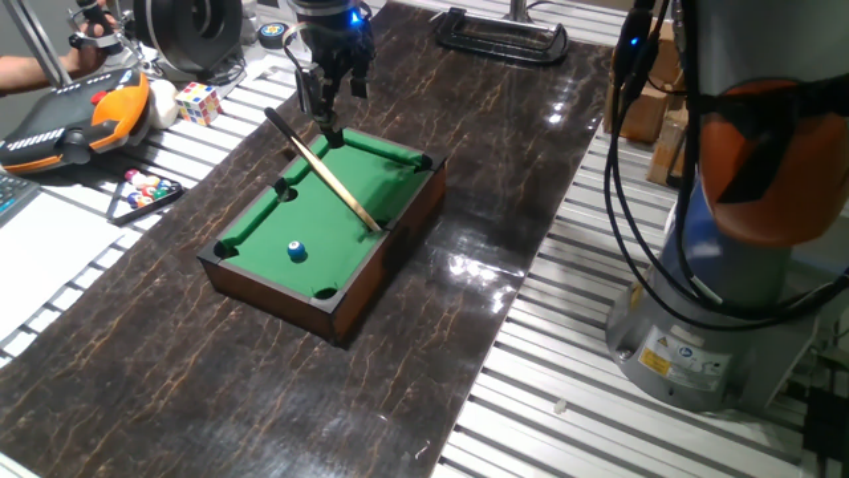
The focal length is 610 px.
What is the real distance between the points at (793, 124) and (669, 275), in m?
0.260
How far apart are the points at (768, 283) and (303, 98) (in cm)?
56.7
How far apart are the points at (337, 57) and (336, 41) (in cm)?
3.8
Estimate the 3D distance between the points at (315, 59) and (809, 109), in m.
0.524
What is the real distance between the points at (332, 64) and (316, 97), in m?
0.048
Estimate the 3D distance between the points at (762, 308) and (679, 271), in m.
0.088
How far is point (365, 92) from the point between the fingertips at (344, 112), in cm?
4.5
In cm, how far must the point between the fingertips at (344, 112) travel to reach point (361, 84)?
4.8
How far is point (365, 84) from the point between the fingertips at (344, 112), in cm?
4.9
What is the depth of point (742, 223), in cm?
50.5
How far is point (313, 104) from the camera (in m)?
0.746
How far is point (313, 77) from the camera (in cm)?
72.3
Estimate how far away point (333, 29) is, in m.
0.709
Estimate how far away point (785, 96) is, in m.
0.454
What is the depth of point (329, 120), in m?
0.789
